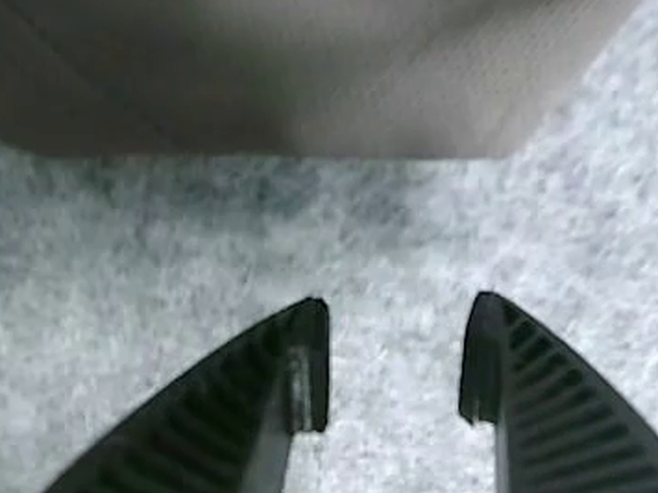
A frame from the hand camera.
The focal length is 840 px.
1. What's the depth to the spot at (337,290)? Use m.
0.147m
2. Please tell me the depth of the spot at (220,56) as seen from the camera. Use m.
0.137m
3. Is the spot at (564,268) nearer than 0.06m to the camera or not? (Y/N)
N
4. Tell me the distance from the viewpoint to the spot at (400,266). Use m.
0.145m
